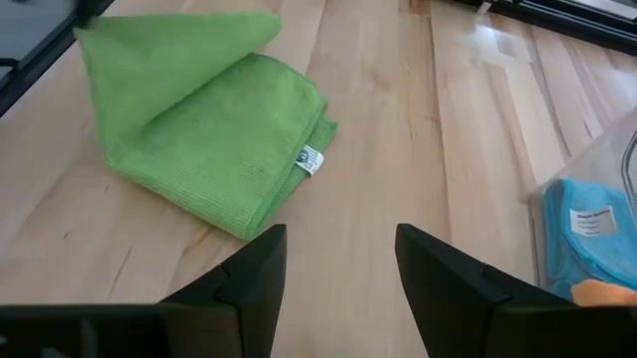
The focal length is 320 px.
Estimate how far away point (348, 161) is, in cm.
26.3
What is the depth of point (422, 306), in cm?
8.7
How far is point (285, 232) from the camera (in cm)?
9.9
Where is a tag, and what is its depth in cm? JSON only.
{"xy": [311, 158], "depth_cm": 25.2}
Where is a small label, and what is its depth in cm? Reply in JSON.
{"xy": [591, 223], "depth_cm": 24.5}
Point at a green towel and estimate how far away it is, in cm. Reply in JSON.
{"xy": [211, 117], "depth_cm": 24.9}
